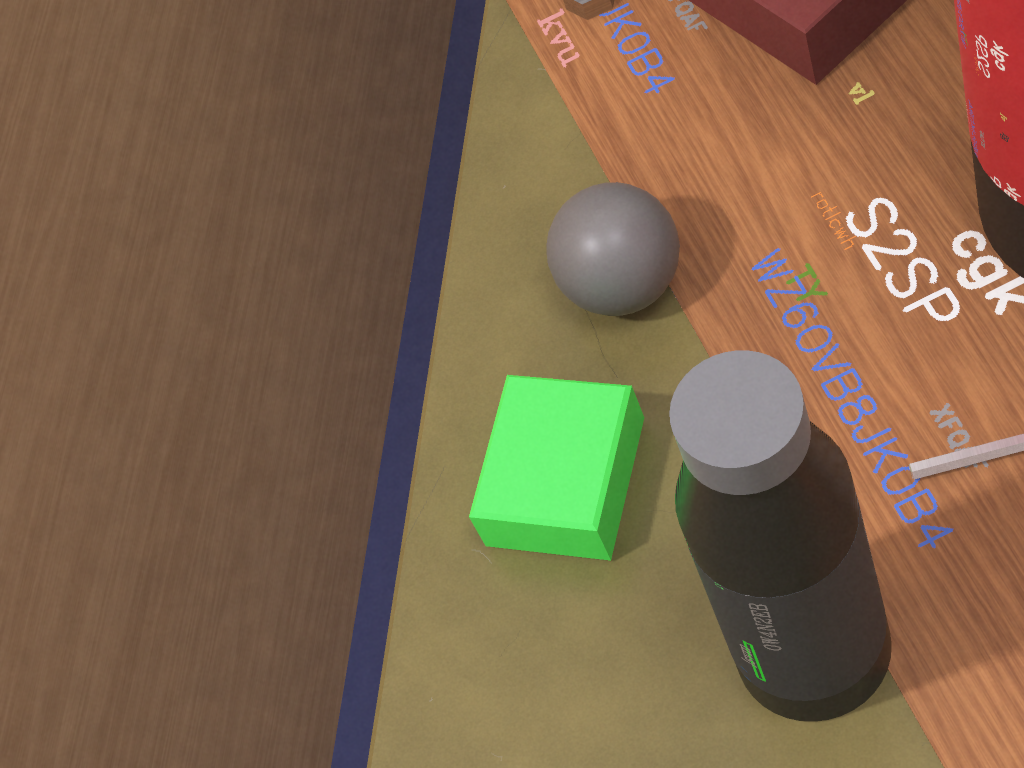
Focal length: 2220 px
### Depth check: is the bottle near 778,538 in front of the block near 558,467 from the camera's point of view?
Yes

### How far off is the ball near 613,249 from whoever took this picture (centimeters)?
64.4 cm or so.

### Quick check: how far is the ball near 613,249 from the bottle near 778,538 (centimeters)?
Roughly 15.7 cm.

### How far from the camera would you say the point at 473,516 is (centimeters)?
63.0 cm, roughly.

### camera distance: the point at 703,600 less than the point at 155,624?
Yes

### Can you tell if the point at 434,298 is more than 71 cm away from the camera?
Yes

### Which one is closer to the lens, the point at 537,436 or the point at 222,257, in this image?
The point at 537,436, I think.

